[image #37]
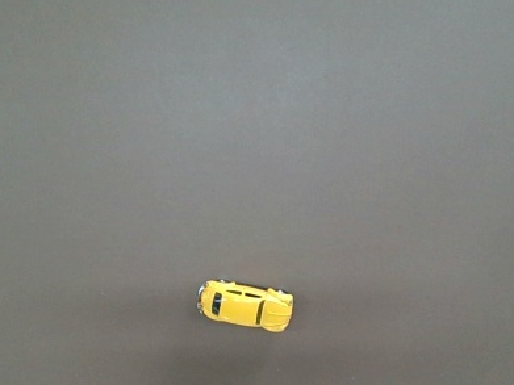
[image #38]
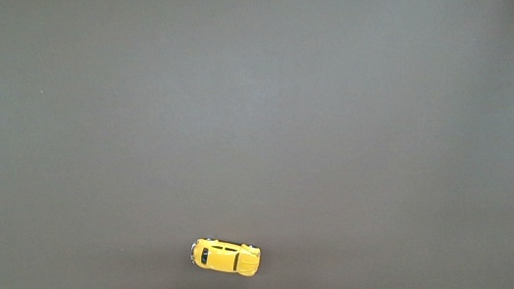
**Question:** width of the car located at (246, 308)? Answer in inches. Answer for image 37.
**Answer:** 1.8

